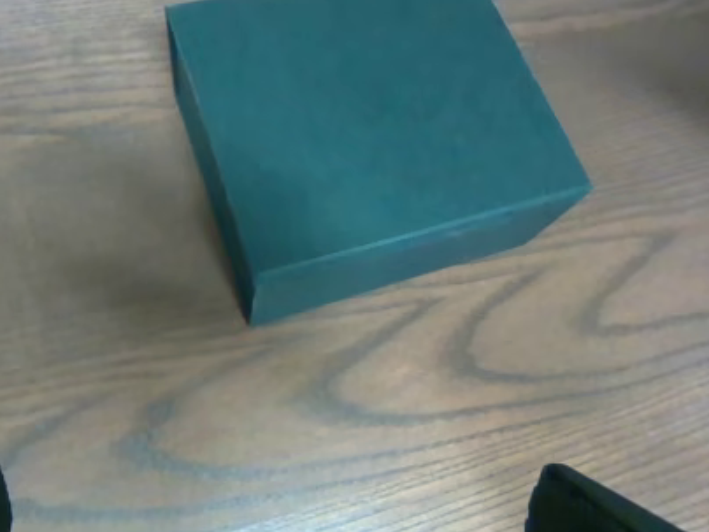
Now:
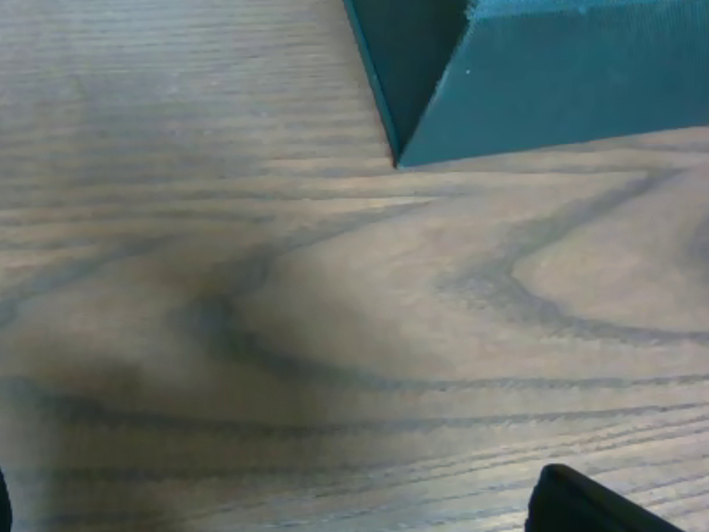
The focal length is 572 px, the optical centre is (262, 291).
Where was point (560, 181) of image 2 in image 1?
[358, 319]
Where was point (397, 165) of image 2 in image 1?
[249, 324]
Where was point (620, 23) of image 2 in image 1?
[351, 261]
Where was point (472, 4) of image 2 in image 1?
[256, 276]
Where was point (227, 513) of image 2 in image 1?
out of view
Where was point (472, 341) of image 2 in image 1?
[302, 438]
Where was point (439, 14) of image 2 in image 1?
[246, 267]
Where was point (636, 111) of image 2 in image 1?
[398, 274]
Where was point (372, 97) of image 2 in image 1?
[233, 275]
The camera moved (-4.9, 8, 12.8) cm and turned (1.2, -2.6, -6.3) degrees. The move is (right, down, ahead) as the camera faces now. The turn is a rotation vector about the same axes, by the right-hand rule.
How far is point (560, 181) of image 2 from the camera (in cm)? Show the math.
Same point in image 1: (358, 319)
Lens distortion: small
Without the rotation = (358, 319) rotated by (-1.2, 2.6, 6.3) degrees = (381, 343)
Disparity in x = 381 - 560 = -179 px
Pixels from centre = 381 - 262 = 119 px
Depth = (focal length * move right - pixels from centre * move ahead) / disparity = (572 * (-4.9) - 119 * 12.8) / (-179) = (-2802.8 - 1523.2) / (-179) = -4326 / (-179) = 24.2 cm
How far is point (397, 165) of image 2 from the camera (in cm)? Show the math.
Same point in image 1: (249, 324)
Lens distortion: small
Without the rotation = (249, 324) rotated by (-1.2, 2.6, 6.3) degrees = (271, 336)
Disparity in y = 336 - 165 = 171 px
Pixels from centre = 336 - 291 = 45 px
Depth = (focal length * move down - pixels from centre * move ahead) / disparity = (572 * 8 - 45 * 12.8) / 171 = (4576 - 576) / 171 = 4000 / 171 = 23.4 cm
